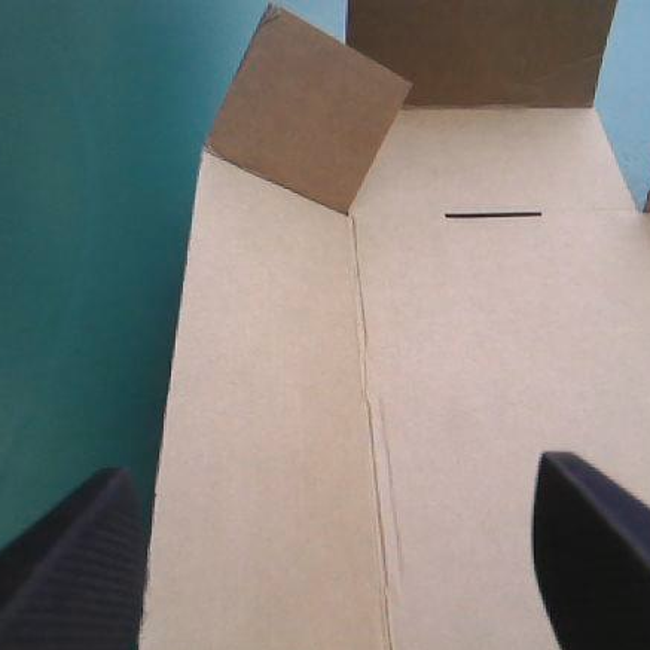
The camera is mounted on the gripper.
Q1. quick check: the box seen at x=433, y=296 left or right of the tool tip
(A) right (B) left
A1. (A) right

Q2. how far do the fingers have to go forward to get to the box seen at x=433, y=296
(A) 55.1 cm (B) 7.9 cm (C) 15.1 cm (D) 28.8 cm
A2. (D) 28.8 cm

